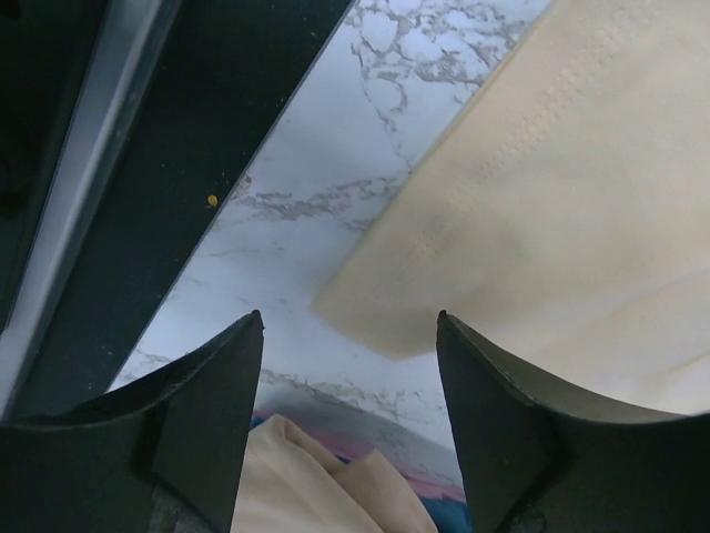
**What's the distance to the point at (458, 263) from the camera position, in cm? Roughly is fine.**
16 centimeters

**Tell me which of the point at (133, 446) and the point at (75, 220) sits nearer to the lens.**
the point at (133, 446)

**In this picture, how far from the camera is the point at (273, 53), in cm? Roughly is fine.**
12 centimeters

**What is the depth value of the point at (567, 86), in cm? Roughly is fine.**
12 centimeters

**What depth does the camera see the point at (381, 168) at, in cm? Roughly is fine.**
14 centimeters

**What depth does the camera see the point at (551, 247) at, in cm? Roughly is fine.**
15 centimeters

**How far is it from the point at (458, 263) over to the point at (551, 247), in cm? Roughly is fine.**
3 centimeters

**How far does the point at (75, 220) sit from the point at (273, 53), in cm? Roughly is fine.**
10 centimeters

